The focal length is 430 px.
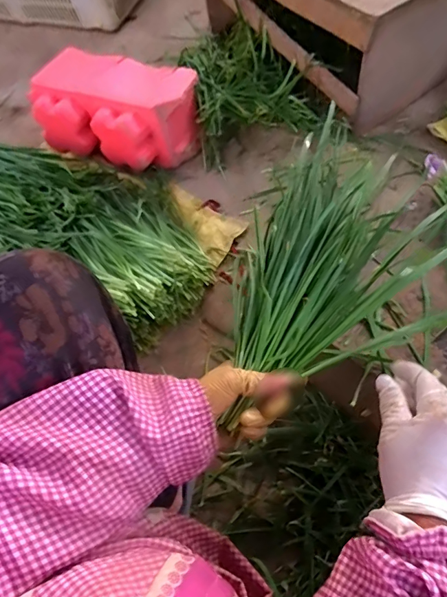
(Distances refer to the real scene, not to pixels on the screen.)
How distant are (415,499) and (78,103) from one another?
1.048 meters

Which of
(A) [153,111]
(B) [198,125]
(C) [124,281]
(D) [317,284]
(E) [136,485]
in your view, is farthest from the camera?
(B) [198,125]

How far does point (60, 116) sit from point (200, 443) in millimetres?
916

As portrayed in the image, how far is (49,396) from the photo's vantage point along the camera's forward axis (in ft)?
1.139

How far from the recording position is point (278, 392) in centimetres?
37.2

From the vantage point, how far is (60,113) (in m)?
1.051

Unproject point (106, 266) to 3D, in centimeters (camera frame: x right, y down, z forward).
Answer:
(-19.4, -4.3, 77.7)

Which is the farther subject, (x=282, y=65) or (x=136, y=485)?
(x=282, y=65)

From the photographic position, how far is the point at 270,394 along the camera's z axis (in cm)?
37.2

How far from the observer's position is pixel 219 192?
102.6cm

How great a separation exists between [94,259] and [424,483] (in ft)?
2.190

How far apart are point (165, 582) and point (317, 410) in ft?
1.467

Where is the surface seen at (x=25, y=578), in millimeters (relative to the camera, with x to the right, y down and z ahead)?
(-140, 199, 287)

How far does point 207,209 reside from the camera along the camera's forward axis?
0.975 metres

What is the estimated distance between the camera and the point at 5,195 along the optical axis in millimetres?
869

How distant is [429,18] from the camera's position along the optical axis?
36.66 inches

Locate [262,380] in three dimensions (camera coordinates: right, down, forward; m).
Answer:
(0.036, 0.077, 0.374)

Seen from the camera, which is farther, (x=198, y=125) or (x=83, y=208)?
(x=198, y=125)

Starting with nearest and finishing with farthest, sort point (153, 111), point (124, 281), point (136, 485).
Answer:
1. point (136, 485)
2. point (124, 281)
3. point (153, 111)

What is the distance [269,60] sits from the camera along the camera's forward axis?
44.52 inches

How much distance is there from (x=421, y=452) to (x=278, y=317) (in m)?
0.175

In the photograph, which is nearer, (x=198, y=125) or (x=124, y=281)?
(x=124, y=281)

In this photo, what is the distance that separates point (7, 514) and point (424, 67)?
3.776 feet
